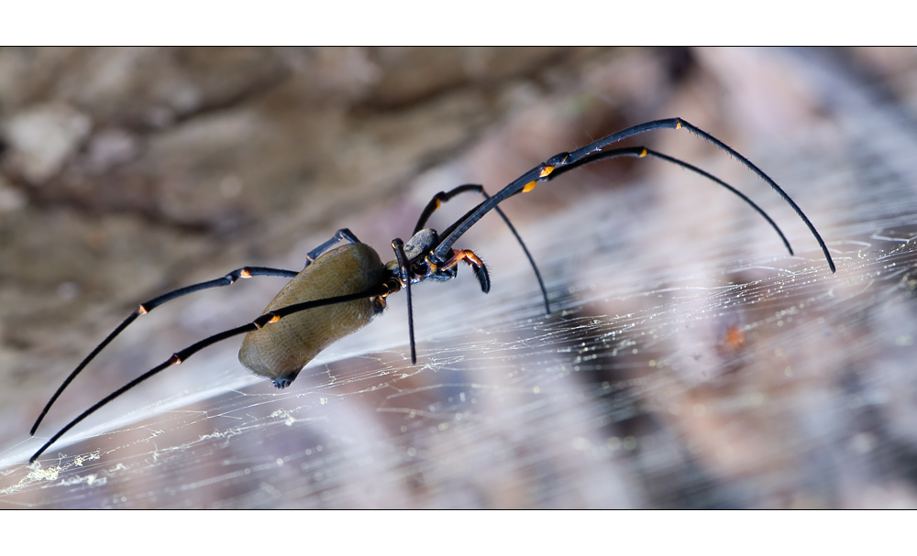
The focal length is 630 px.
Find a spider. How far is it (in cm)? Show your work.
Position in the image: (370, 283)
Opposite edges: (35, 426), (734, 151)
Apparent size = sqrt((734 - 35)^2 + (426 - 151)^2) = 751 px
True size ≈ 13.5 cm
Depth = focal length * true size / apparent size = 630 * 13.5 / 751 = 11.3 cm
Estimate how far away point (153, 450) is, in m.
0.127
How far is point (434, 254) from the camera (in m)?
0.125
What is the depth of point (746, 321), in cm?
12.2
